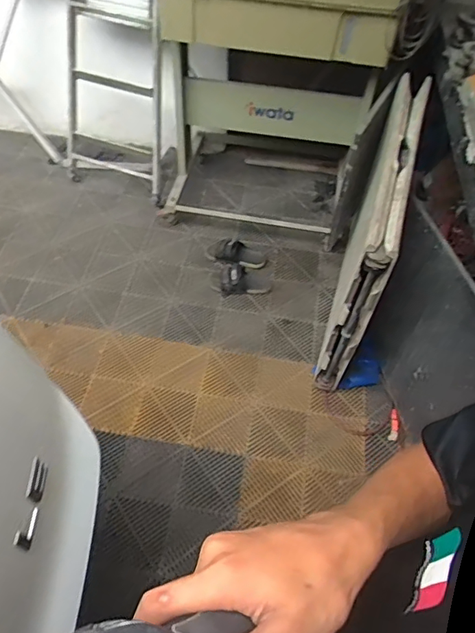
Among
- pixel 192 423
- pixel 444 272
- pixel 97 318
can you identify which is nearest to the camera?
pixel 444 272

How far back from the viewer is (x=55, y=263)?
1969mm

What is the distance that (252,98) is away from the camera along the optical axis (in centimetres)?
183.4

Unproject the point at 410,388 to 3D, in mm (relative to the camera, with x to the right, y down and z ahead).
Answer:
(499, 206, 1393)

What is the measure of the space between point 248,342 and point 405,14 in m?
1.097

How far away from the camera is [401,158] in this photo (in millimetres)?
1282

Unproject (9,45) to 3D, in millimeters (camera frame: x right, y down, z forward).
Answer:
(-929, -1106, 1977)

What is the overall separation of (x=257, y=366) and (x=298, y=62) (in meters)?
1.031

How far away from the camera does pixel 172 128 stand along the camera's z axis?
6.794 feet

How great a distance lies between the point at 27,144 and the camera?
2349mm

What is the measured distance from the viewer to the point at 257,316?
6.042ft

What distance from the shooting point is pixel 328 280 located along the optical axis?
6.188 feet

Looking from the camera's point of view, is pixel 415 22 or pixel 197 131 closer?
pixel 415 22

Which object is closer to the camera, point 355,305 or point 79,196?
point 355,305

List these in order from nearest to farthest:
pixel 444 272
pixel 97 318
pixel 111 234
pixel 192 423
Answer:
pixel 444 272 → pixel 192 423 → pixel 97 318 → pixel 111 234

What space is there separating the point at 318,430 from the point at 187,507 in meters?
0.475

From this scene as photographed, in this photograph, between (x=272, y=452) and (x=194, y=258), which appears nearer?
(x=272, y=452)

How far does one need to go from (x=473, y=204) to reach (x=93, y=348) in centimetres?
130.3

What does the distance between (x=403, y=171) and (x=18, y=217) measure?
1615 millimetres

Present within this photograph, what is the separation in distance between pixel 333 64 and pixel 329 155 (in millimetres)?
729

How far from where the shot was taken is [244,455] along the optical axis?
152.0cm

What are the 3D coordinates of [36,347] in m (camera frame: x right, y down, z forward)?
(-0.725, 0.110, 1.742)

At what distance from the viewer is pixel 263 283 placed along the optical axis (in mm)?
1928
